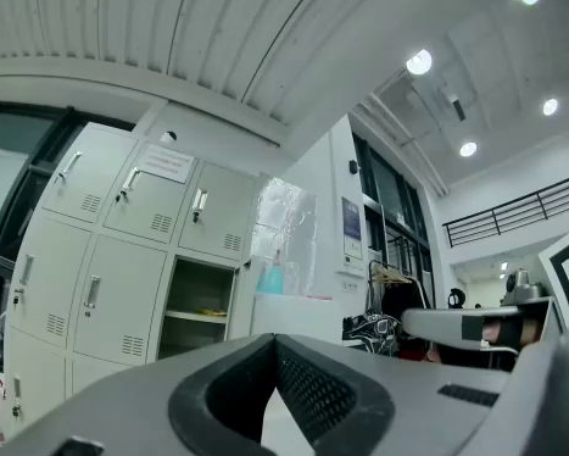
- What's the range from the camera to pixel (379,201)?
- Approx. 3.133 meters.
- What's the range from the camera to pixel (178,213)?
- Approx. 0.658 meters.
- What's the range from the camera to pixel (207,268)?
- Approx. 1.021 meters.
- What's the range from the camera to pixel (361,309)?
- Approx. 1.677 meters.
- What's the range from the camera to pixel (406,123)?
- Approx. 3.847 meters.
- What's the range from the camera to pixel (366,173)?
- Approx. 3.462 meters.
